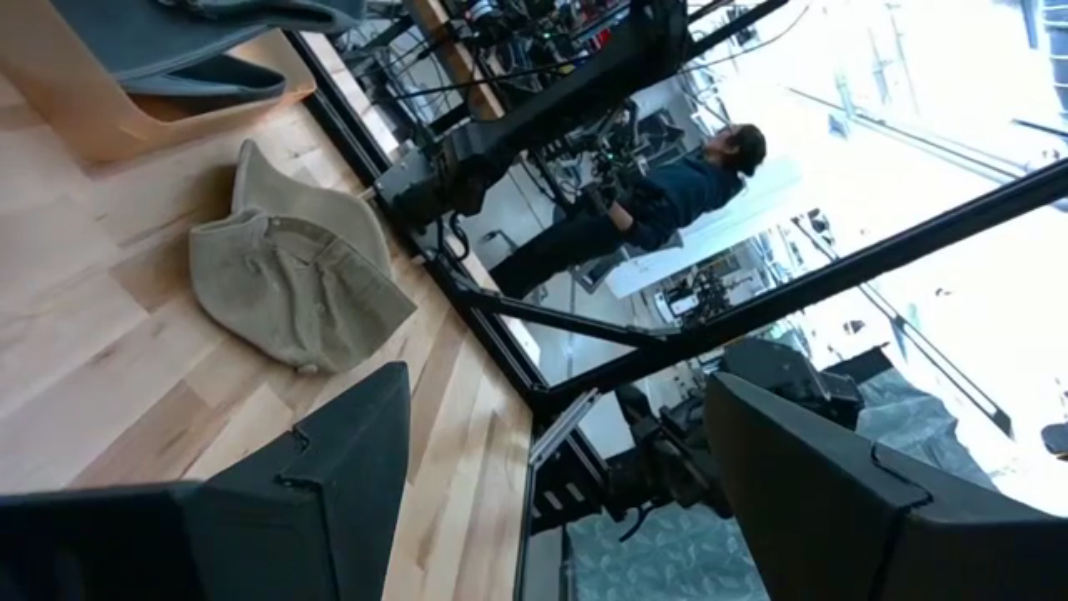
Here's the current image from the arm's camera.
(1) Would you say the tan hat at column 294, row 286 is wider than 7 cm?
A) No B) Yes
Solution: B
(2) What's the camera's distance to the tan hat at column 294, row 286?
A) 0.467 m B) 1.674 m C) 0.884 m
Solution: A
